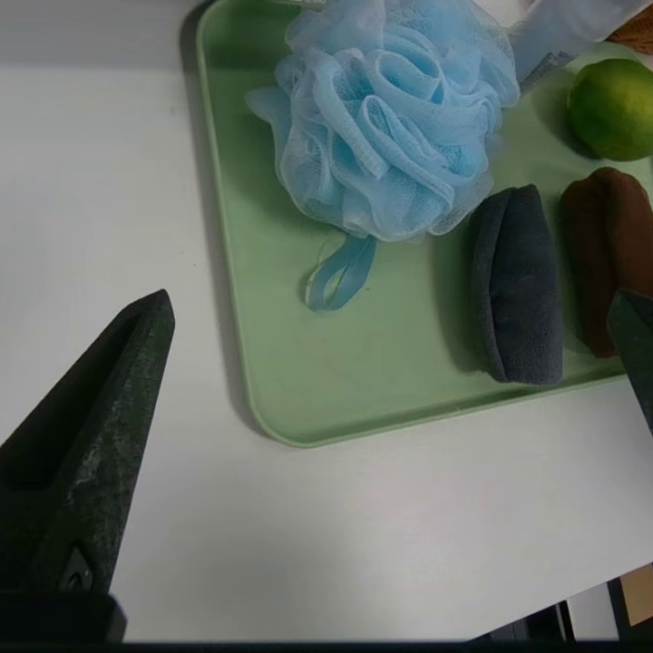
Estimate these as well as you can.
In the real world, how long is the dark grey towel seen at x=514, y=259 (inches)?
About 4.7 inches
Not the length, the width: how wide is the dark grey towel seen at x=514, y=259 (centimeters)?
About 5.1 centimeters
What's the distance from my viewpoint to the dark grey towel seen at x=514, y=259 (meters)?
About 0.353 meters
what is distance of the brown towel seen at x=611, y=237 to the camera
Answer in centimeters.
About 39.3 centimeters
